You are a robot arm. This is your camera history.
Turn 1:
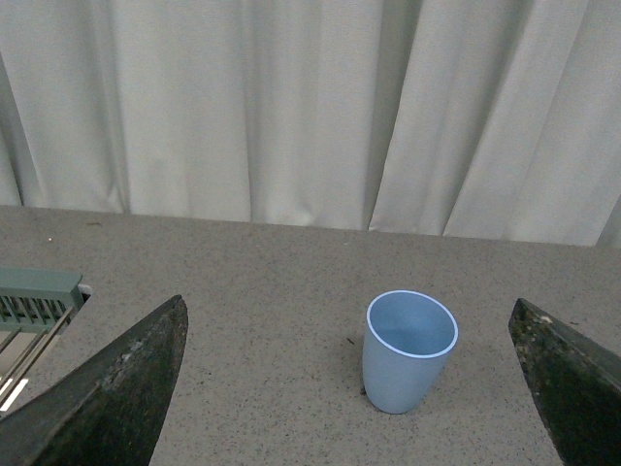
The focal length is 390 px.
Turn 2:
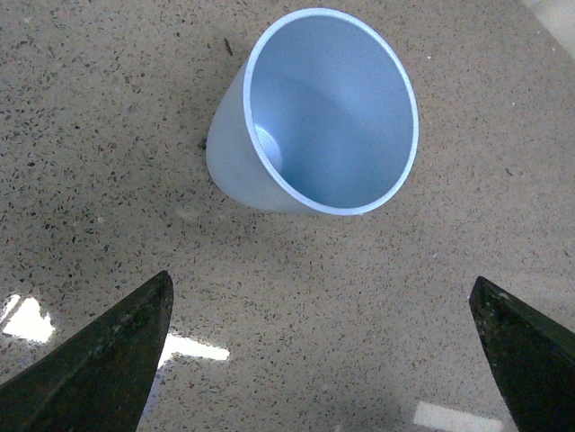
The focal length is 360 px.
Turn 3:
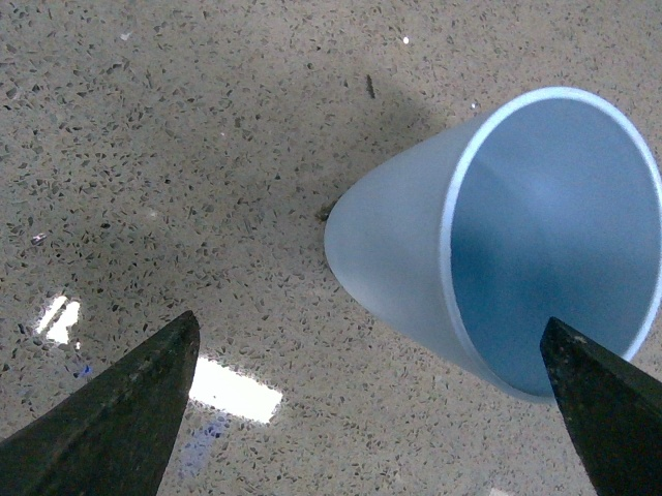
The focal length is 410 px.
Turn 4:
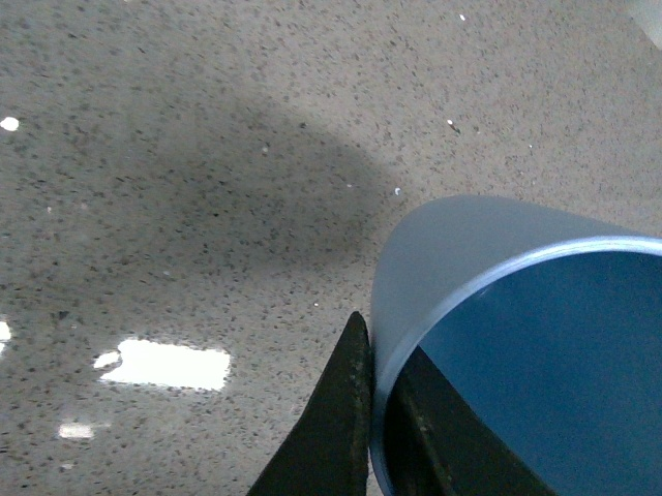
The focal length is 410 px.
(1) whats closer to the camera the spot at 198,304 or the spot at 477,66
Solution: spot at 198,304
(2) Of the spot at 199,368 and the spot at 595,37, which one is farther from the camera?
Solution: spot at 595,37
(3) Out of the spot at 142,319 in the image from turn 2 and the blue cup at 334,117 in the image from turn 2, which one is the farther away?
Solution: blue cup at 334,117 in the image from turn 2
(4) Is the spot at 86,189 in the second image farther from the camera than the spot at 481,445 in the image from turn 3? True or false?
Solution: false
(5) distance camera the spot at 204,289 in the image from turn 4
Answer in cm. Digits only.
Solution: 19.6
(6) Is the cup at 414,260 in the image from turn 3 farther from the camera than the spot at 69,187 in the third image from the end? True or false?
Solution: false
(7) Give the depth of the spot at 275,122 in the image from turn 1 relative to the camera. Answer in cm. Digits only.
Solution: 56.7
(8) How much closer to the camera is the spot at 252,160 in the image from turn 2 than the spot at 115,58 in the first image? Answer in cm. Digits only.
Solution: 39.3
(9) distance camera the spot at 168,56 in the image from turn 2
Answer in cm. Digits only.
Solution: 20.8
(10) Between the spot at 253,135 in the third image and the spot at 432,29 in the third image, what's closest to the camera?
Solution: spot at 253,135 in the third image
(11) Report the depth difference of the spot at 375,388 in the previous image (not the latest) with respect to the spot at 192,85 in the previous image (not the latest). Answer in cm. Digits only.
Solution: 3.6
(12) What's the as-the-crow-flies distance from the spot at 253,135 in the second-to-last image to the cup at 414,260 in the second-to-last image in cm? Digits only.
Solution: 10.5
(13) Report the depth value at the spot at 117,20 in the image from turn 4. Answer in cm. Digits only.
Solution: 17.1
